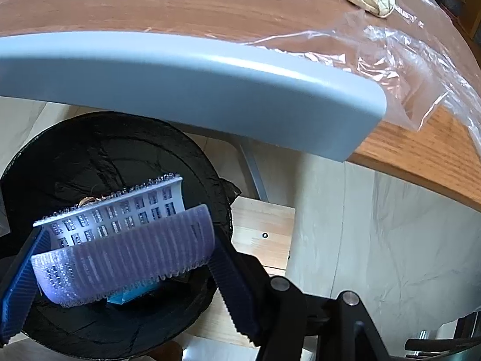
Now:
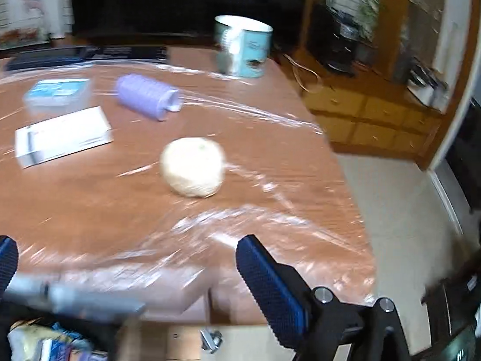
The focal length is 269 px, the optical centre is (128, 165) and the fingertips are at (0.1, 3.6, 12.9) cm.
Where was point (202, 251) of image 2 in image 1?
[403, 65]
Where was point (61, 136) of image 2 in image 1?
out of view
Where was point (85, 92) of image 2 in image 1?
out of view
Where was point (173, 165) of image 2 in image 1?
out of view
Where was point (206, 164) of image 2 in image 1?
out of view
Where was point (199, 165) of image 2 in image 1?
out of view
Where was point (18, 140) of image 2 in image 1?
out of view
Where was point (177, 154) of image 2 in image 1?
out of view
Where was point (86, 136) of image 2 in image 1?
out of view
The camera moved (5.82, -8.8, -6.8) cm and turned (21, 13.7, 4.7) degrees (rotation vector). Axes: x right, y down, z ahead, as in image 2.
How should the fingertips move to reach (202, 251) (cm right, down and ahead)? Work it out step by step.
In image 1: (403, 65)
Lens distortion: too large to triangulate
Depth by eye ≈ 18.6 cm
Right of the camera ≈ 5.4 cm
Down from the camera ≈ 6.3 cm
Offset = (right, down, depth) - fingertips = (5.4, 6.3, 18.6) - (0.1, 3.6, 12.9) = (5.3, 2.7, 5.7) cm
Is that point where the fingertips would close? no
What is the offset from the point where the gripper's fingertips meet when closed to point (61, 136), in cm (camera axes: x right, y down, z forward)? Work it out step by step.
In image 1: out of view, so can't triangulate
Depth by eye ≈ 27.5 cm
Right of the camera ≈ -7.0 cm
Down from the camera ≈ -3.1 cm
Offset = (right, down, depth) - fingertips = (-7.0, -3.1, 27.5) - (0.1, 3.6, 12.9) = (-7.1, -6.7, 14.6) cm
Is that point where the fingertips would close? no
